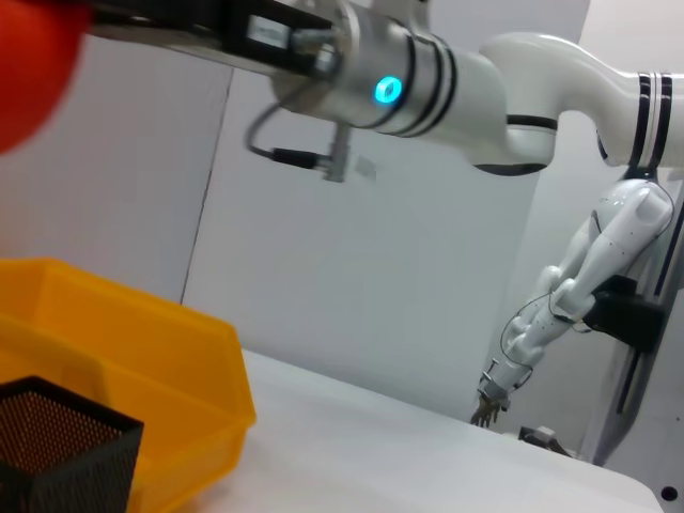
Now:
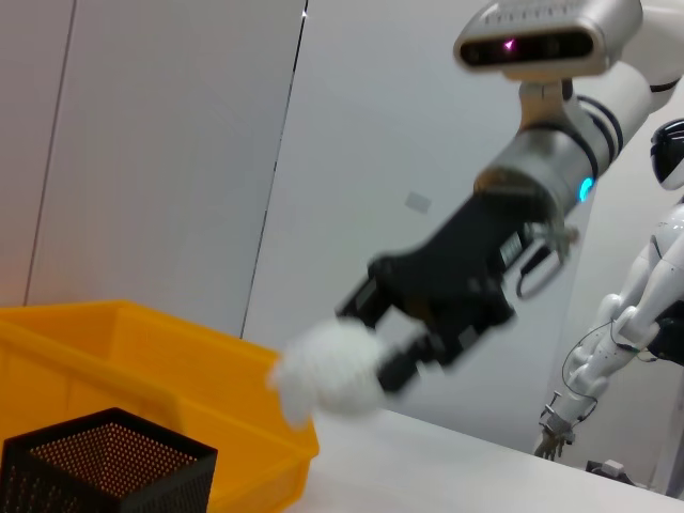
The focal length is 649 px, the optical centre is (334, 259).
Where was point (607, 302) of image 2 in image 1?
[546, 274]
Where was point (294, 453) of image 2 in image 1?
[230, 423]
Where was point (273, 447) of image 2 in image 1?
[208, 416]
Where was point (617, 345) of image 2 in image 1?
[554, 316]
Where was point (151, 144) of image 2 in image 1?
[85, 94]
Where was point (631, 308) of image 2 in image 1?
[569, 280]
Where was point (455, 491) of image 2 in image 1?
[392, 459]
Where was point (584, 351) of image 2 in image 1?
[522, 320]
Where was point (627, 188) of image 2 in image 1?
[572, 163]
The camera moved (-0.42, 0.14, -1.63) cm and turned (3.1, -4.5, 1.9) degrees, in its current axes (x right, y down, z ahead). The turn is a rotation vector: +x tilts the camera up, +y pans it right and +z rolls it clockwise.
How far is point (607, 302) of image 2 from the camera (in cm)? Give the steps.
Match in image 1: (546, 274)
Lens distortion: small
With the camera's turn undone = (546, 274) rotated by (-3.1, 4.5, -1.9) degrees = (606, 302)
Shift in x = 606 - 607 = -1 px, too small to triangulate
Depth ~ 216.5 cm
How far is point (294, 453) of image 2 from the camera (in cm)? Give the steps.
Match in image 1: (230, 423)
Lens distortion: small
With the camera's turn undone = (230, 423) rotated by (-3.1, 4.5, -1.9) degrees = (287, 462)
Shift in y = 462 - 453 = 9 px, too small to triangulate
Depth ~ 47.5 cm
